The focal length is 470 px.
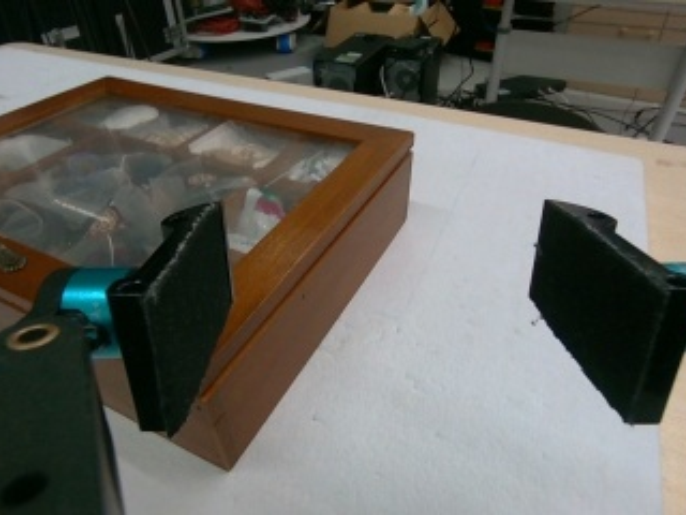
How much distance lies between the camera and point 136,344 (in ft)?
0.243

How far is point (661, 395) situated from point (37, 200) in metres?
0.278

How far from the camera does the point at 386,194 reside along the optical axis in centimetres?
25.9

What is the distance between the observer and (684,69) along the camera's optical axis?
142.3 cm

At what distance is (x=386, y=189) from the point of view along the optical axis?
25.7cm

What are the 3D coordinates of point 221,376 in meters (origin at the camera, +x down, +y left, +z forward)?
(0.041, 0.041, 0.159)

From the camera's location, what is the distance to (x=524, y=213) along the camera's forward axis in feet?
1.051

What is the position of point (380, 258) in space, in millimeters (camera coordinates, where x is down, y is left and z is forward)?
(1, -23, 285)

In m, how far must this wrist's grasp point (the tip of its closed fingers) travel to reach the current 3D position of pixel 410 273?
0.165

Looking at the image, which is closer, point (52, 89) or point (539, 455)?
point (539, 455)

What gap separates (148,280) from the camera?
0.076 meters

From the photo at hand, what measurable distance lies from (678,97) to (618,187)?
4.870ft

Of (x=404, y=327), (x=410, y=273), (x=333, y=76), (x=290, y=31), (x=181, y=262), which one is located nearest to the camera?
(x=181, y=262)

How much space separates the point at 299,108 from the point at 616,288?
435 mm

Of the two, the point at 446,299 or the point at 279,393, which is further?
the point at 446,299

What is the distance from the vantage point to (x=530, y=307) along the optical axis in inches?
9.91

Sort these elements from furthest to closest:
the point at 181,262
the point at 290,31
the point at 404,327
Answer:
the point at 290,31 → the point at 404,327 → the point at 181,262

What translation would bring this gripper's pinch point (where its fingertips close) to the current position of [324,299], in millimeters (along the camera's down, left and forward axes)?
(13, 18, 108)

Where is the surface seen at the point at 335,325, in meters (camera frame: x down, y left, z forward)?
(0.035, 0.004, 0.244)

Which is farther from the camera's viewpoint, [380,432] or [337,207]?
[337,207]

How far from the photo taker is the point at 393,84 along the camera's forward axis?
1.742 metres

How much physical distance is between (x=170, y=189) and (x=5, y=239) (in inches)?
3.11

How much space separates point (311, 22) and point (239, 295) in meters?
3.287

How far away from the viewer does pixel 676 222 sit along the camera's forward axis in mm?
340

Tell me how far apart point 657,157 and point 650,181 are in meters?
0.054

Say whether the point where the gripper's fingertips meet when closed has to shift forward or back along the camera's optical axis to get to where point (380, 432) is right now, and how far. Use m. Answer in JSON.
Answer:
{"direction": "forward", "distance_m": 0.085}

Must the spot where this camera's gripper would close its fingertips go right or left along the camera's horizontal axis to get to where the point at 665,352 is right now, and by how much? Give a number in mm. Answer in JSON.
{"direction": "right", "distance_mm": 44}
